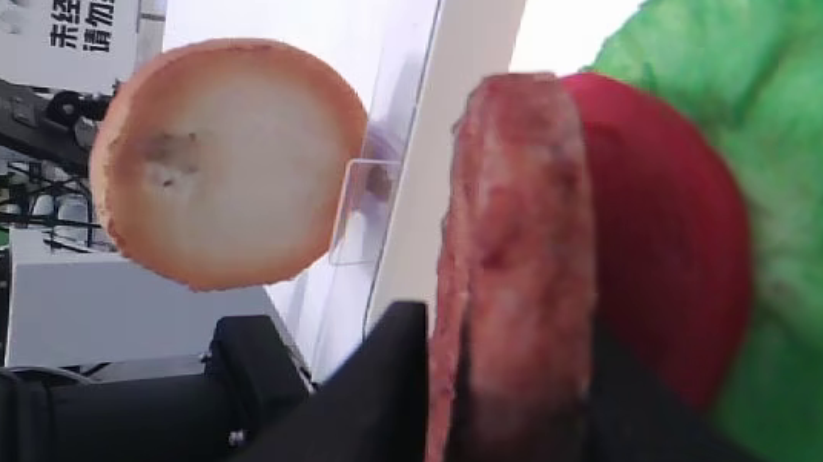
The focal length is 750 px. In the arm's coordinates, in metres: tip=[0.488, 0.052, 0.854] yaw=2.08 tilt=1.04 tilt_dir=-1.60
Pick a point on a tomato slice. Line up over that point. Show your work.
Tomato slice: pixel (673, 226)
Spot straight below the gripper: (633, 337)
Offset right in the picture ≈ 0.009 m
Offset up in the picture ≈ 0.021 m
Picture right, in the arm's axes = (cos(yaw), sin(yaw)) = (cos(2.08), sin(2.08)) = (-0.487, 0.873)
Picture up, in the arm's axes = (-sin(yaw), cos(yaw)) = (-0.873, -0.487)
Move = offset right * picture right + offset up * picture up = 0.009 * (-0.487, 0.873) + 0.021 * (-0.873, -0.487) = (-0.023, -0.002) m
Target = tip + move = (0.488, 0.052) + (-0.023, -0.002) = (0.465, 0.050) m
Distance to move = sqrt((-0.023)^2 + (-0.002)^2) = 0.023 m
Lined up already (within 0.02 m)? 0.023 >= 0.02, so no
